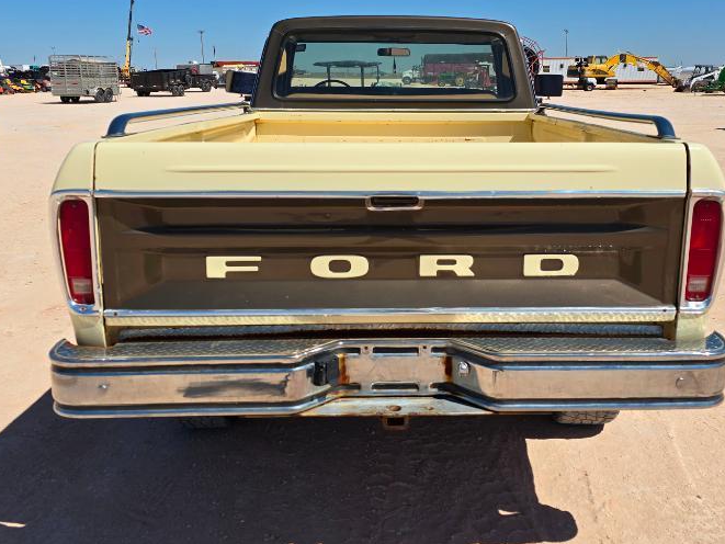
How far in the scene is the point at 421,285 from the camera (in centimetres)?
251

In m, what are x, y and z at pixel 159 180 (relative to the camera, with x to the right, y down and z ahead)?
(-0.66, -0.30, 2.38)

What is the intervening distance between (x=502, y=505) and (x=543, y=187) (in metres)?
1.41

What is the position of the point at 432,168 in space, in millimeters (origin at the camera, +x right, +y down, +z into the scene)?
(236, -347, 2359)

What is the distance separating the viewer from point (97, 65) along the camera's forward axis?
38.2 m

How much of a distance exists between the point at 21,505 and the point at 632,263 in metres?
2.66

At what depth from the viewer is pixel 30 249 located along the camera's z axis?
728cm

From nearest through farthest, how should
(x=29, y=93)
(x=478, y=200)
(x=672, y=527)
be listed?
(x=478, y=200), (x=672, y=527), (x=29, y=93)

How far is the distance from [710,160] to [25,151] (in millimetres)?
15998

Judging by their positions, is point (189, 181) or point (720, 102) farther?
point (720, 102)

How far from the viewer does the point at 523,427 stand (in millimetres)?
3598

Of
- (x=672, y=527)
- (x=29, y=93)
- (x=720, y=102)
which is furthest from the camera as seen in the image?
(x=29, y=93)

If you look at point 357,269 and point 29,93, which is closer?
point 357,269

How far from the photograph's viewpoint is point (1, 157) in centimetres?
1474

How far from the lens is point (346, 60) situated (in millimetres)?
5188

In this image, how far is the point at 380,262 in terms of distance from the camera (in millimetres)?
2507

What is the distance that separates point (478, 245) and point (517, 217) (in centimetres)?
16

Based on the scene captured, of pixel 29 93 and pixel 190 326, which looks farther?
pixel 29 93

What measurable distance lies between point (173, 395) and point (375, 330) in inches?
27.3

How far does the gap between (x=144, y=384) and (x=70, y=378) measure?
0.24 metres

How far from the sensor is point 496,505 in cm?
298

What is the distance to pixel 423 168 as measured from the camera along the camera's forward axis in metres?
2.36

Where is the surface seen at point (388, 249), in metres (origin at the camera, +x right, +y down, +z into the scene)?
(0.09, -0.08, 2.49)
